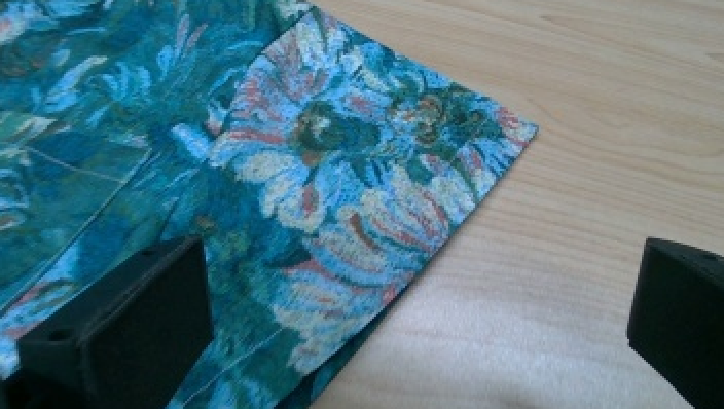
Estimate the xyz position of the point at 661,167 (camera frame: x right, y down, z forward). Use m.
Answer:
(0.111, -0.014, 0.162)

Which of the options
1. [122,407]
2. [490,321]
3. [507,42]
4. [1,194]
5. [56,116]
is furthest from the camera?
[507,42]

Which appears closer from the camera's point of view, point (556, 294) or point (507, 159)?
point (556, 294)

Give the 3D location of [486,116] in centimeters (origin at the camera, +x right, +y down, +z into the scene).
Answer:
(4.9, -3.4, 17.4)

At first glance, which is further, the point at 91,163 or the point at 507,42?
the point at 507,42

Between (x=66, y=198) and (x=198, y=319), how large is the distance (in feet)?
0.344

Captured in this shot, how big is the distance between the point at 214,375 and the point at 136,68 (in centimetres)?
14.4

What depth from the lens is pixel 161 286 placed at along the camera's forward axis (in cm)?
7.1

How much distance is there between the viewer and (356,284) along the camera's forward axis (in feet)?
0.446

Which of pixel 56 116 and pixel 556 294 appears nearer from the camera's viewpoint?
pixel 556 294

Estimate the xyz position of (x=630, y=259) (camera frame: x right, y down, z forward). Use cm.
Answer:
(8.7, 1.8, 14.0)

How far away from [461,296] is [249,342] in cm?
6.4

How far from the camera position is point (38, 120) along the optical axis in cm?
17.8

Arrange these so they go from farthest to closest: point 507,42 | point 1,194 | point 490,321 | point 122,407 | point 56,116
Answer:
point 507,42 > point 56,116 > point 1,194 > point 490,321 > point 122,407

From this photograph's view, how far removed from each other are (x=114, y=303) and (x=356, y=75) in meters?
0.150

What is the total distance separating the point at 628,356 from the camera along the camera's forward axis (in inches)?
4.82

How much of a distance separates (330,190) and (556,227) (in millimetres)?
79

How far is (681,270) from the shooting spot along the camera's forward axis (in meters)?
0.071

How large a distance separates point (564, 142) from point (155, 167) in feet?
0.500

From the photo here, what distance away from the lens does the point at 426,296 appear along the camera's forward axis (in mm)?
135

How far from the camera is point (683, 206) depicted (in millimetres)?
151

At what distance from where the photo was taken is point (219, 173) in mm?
157

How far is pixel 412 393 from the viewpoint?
0.391ft
